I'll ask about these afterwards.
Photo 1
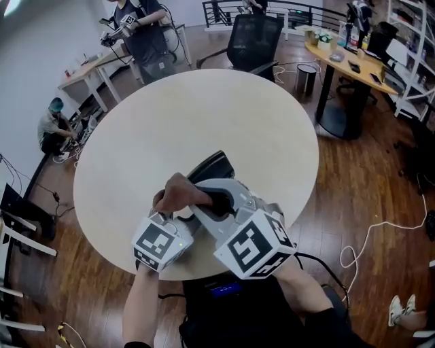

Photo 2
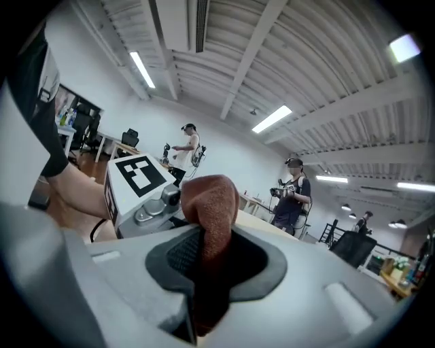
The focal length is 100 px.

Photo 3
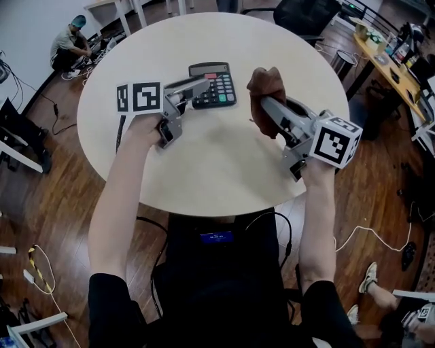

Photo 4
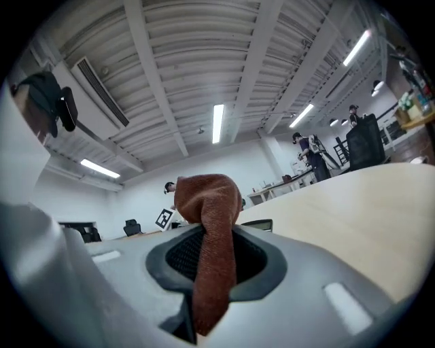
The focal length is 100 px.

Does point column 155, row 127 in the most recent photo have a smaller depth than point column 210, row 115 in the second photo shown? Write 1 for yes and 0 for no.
1
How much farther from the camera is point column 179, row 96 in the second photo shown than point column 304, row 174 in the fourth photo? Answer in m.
1.45 m
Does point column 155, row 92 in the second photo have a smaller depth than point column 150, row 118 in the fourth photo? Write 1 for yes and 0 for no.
0
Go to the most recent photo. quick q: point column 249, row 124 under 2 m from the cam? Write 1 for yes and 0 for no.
0
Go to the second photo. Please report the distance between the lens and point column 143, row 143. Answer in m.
3.02 m
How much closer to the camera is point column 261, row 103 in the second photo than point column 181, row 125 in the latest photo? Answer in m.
0.37 m
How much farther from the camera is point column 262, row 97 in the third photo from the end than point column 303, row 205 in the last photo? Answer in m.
1.64 m
